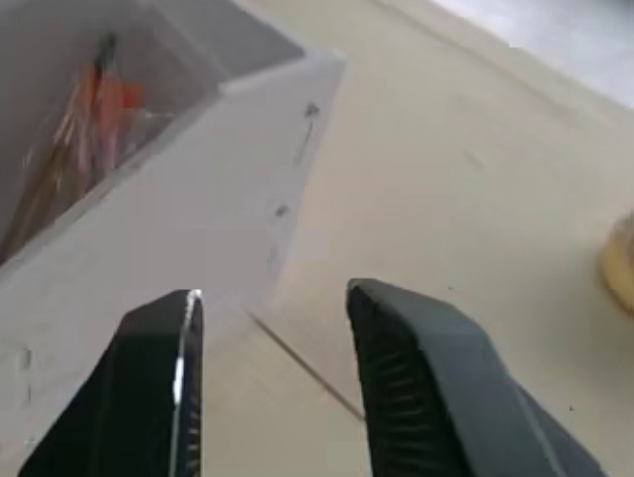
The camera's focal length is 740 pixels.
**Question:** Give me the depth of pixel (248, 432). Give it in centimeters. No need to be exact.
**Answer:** Its depth is about 30 cm.

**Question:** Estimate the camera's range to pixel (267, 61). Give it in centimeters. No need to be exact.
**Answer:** Somewhere near 26 cm.

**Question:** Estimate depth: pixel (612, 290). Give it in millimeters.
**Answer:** Looks like 429 mm.

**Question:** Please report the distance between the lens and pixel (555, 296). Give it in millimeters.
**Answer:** Maybe 418 mm.

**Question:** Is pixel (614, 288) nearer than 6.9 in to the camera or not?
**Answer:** No.

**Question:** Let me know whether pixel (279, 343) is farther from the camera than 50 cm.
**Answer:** No.

